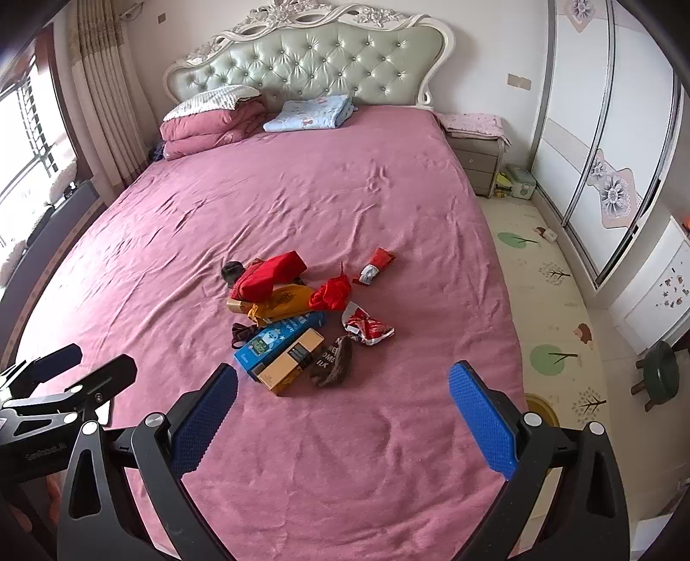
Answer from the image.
Query: how far between the surface at (x=315, y=349) and the surface at (x=433, y=473)
Reply in plain English.
Result: distance from the surface at (x=315, y=349) to the surface at (x=433, y=473) is roughly 27.9cm
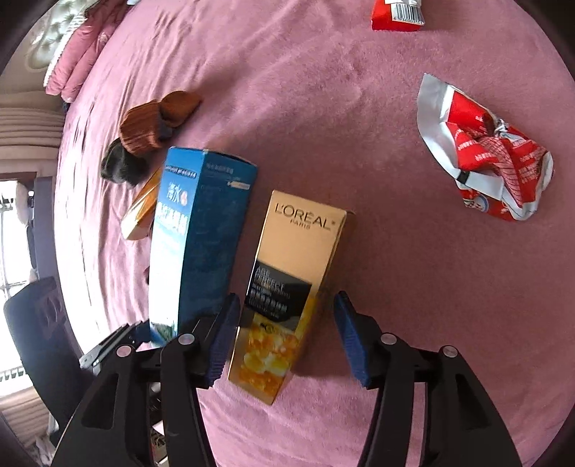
Query: how far between the surface at (x=235, y=126) and the surface at (x=415, y=297)
Reply in plain English.
Result: distance from the surface at (x=235, y=126) to the surface at (x=415, y=297) is roughly 16.5cm
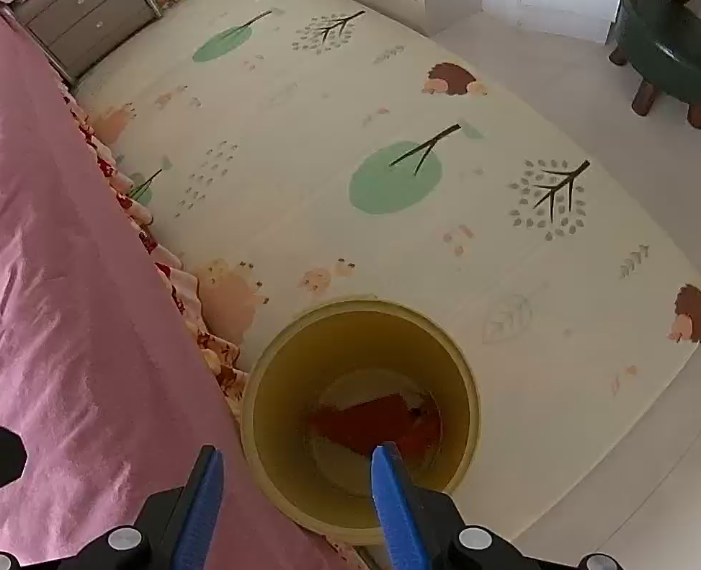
Query: how far between the surface at (x=112, y=450) and the surface at (x=562, y=28)
Reply in plain English.
Result: distance from the surface at (x=112, y=450) to the surface at (x=562, y=28) is roughly 138.3cm
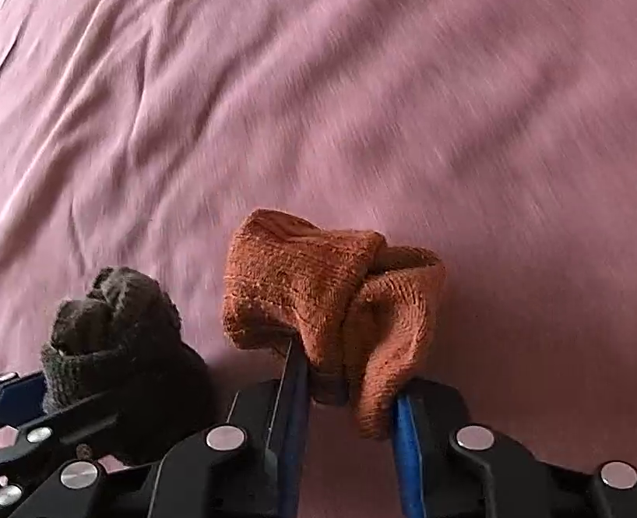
Query: how far between the surface at (x=580, y=367) and the surface at (x=513, y=414)
Reply in plain English.
Result: distance from the surface at (x=580, y=367) to the surface at (x=513, y=414) is roughly 2.4cm
